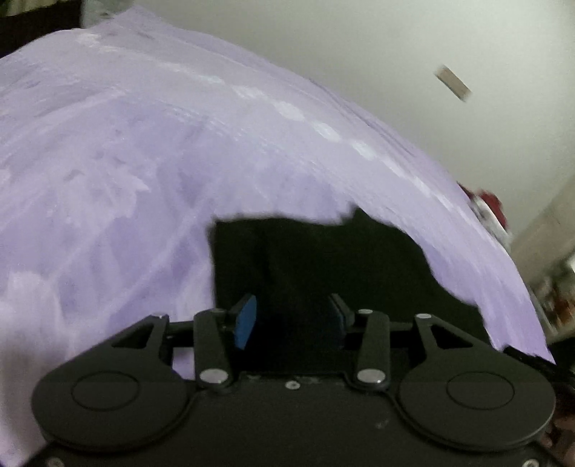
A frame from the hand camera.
Query: How far is the surface at 338,73 to the surface at 429,27? (Unit: mm)
Result: Best guess: 598mm.
Query: How far is the surface at 460,76 to the black garment at 322,259? (Unit: mm)
Result: Best guess: 1533mm.
Query: How far is the surface at 182,162 to the surface at 460,199? (Unit: mm)
Result: Best guess: 892mm.
Query: How far is the surface at 488,77 to the surface at 221,37? (Unit: mm)
Result: Best guess: 1511mm.
Query: Looking at this photo, is the black garment at 322,259 or the surface at 460,76 farther from where the picture was taken?
Result: The surface at 460,76 is farther.
Query: Next: the surface at 221,37 or the surface at 182,162, which is closer to the camera?
Result: The surface at 182,162 is nearer.
